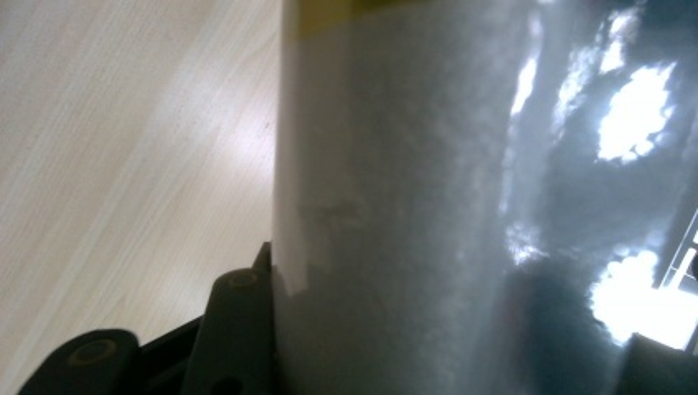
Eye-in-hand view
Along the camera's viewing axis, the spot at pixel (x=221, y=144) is 30.3 cm out.
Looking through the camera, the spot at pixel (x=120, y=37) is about 17.6 cm away.
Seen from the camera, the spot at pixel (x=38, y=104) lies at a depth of 15.6 cm.
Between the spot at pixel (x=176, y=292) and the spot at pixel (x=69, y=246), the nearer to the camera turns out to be the spot at pixel (x=69, y=246).
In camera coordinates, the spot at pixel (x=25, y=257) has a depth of 18.5 cm.
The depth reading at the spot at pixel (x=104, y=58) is 17.4 cm.
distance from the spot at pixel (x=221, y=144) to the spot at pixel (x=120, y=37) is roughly 13.2 cm
